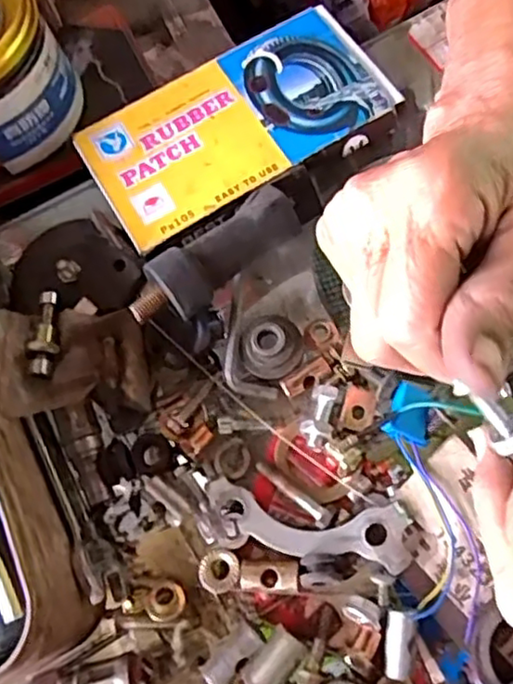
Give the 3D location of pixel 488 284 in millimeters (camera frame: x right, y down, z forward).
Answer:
(65, -16, 177)

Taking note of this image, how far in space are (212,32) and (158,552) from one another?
38.2 centimetres

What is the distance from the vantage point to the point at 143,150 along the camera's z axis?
30.2 centimetres

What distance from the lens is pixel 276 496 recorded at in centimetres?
27.0

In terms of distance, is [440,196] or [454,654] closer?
[440,196]

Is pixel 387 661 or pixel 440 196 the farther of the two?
pixel 387 661

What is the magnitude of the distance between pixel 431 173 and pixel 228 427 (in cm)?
14.0

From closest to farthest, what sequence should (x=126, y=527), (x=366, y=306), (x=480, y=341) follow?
(x=480, y=341), (x=366, y=306), (x=126, y=527)

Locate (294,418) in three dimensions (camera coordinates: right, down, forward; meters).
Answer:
(0.017, 0.031, 0.278)

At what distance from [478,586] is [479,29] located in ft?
0.747

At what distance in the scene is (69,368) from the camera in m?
0.279

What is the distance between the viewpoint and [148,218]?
0.289m

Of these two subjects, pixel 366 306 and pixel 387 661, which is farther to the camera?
pixel 387 661

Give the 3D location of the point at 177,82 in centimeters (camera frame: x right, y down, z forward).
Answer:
(-3.8, -12.6, 30.7)

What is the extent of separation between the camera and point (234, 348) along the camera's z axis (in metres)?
0.281

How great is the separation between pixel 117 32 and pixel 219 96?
9.6 cm

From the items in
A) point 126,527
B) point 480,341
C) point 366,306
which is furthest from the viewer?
point 126,527

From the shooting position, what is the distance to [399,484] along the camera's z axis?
259 mm

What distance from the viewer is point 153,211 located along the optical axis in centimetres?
29.0

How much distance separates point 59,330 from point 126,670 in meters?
0.132

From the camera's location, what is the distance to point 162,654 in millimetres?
258

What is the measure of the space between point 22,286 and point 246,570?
160 millimetres

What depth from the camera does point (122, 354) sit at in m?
0.281
